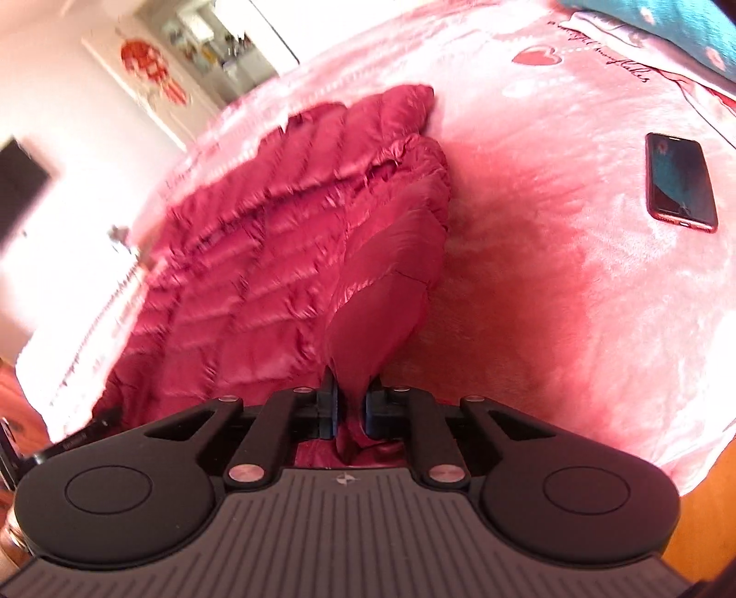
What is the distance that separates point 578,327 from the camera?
160 millimetres

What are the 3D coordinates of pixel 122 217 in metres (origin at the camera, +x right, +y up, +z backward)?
(-1.560, 0.587, -1.714)

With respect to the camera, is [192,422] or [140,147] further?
[140,147]

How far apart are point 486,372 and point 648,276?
115mm

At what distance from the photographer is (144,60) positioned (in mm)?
1803

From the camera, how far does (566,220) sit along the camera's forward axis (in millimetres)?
197

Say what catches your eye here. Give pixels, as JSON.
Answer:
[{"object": "phone", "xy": [681, 181]}]

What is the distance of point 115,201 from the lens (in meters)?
1.67

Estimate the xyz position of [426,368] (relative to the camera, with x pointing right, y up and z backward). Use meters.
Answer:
(0.035, -0.035, -0.199)

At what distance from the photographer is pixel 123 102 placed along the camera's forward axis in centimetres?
169.4

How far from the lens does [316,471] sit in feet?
0.20

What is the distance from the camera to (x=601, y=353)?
146 millimetres

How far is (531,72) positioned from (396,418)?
1.514ft

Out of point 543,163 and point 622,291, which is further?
point 543,163

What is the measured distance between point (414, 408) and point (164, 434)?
0.219ft

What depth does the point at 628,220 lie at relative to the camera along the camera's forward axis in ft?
0.56

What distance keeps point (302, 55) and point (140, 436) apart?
254.2 cm

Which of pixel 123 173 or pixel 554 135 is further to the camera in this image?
pixel 123 173
